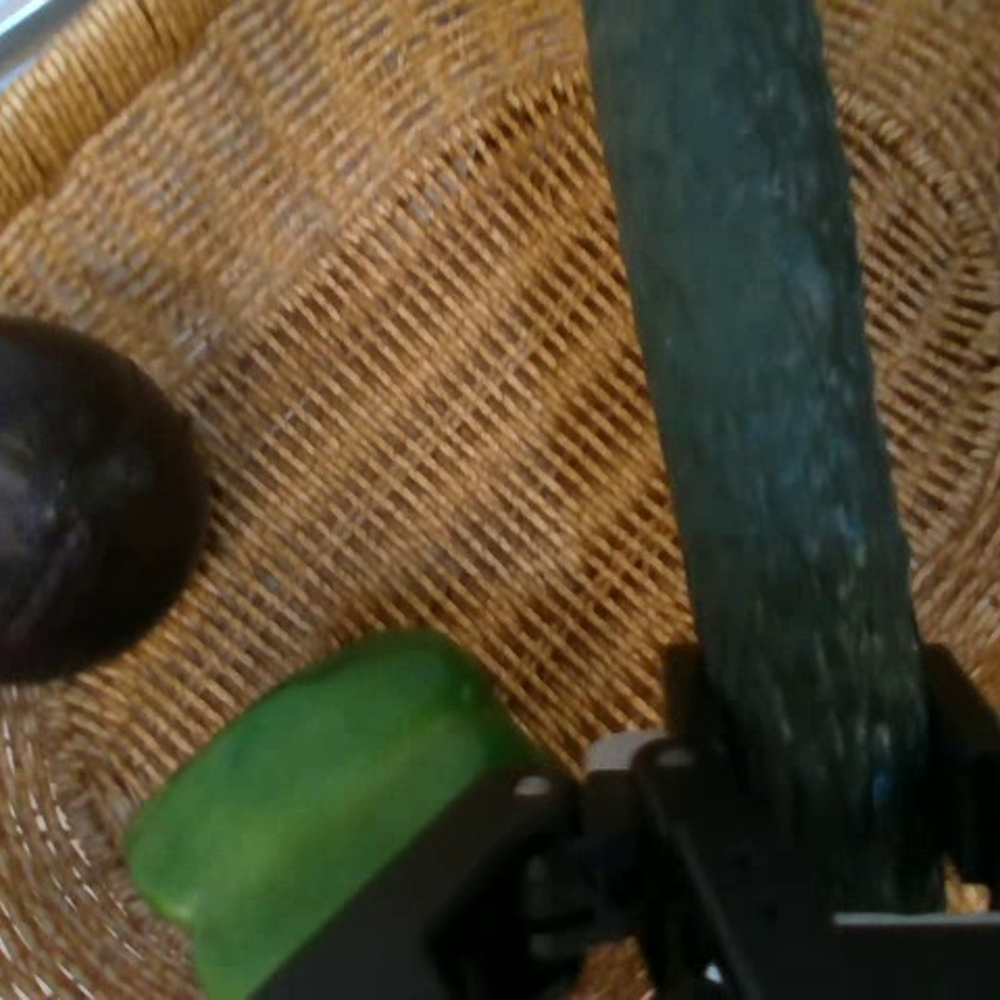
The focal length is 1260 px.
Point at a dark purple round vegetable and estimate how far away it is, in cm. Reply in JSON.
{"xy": [38, 521], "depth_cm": 26.0}
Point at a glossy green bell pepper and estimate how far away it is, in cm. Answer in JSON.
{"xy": [317, 823], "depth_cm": 23.6}
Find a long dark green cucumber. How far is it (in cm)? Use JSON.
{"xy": [757, 398], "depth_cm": 15.3}
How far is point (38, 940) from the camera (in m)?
0.292
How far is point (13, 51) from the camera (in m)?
0.383
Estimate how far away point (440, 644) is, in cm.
25.8
